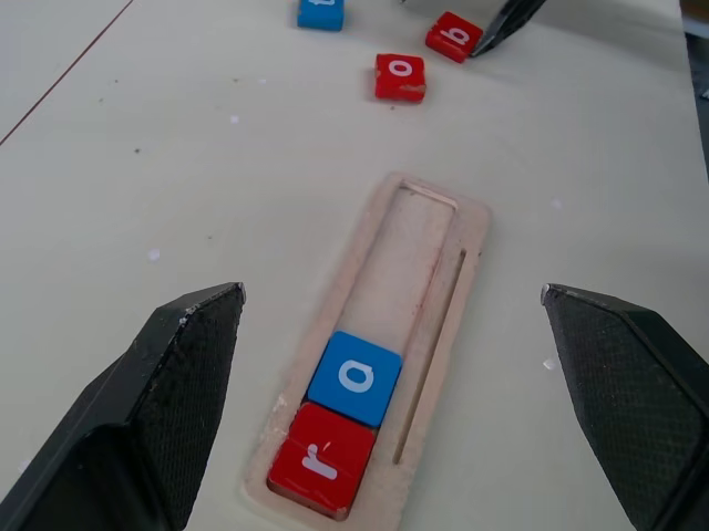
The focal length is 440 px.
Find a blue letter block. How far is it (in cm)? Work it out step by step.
Position in the image: (356, 376)
Opposite edges: (320, 362), (391, 393)
Span in pixels = √((391 − 320)² + (393 − 362)²) = 77 px
Real span ≈ 3.1 cm
Distance from the camera = focal length × real span / span in pixels = 440 × 3.1 / 77 = 17.7 cm
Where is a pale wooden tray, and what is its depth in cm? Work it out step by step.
Position in the image: (400, 290)
Opposite edges: (305, 337), (442, 383)
Span in pixels = √((442 − 305)² + (383 − 337)²) = 145 px
Real span ≈ 6.2 cm
Distance from the camera = focal length × real span / span in pixels = 440 × 6.2 / 145 = 18.8 cm
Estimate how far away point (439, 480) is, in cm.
17.2
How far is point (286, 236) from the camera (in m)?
0.213
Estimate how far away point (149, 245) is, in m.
0.200
